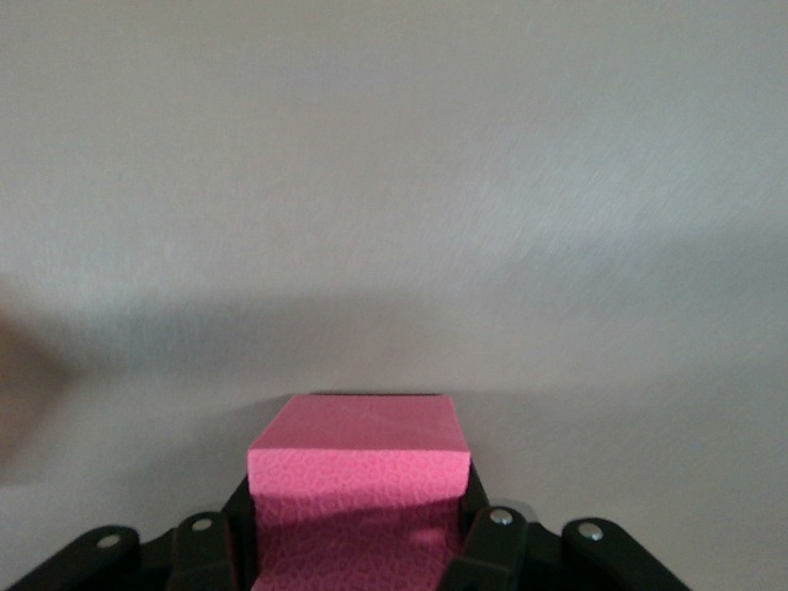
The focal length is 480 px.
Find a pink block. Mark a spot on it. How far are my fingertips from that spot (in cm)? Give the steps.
Where the fingertips would meet: at (365, 470), depth ≈ 16.4 cm
Pink block: at (360, 477), depth ≈ 12.6 cm
Forward = object depth − fingertip depth = 12.6 − 16.4 = -3.8 cm
Right of the fingertips ≈ 0.1 cm
Down from the fingertips ≈ -1.2 cm
Total distance = √(forward² + right² + down²) = √((-3.8)² + 0.1² + (-1.2)²) = 4.0 cm
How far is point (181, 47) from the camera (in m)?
0.18
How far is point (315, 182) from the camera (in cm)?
18.3
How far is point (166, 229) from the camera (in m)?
0.18
